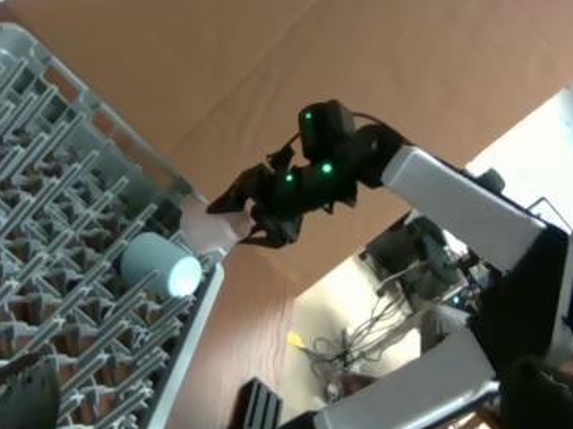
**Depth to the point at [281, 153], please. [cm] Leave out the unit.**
71.6

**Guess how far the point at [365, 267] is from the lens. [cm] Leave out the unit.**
430.6

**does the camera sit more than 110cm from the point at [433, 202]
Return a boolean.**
False

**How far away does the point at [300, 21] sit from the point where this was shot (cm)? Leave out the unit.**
88.4

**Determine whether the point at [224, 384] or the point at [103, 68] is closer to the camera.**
point at [224, 384]

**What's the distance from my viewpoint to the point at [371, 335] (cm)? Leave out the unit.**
371.2

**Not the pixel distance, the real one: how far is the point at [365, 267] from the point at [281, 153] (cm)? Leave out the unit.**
368.9

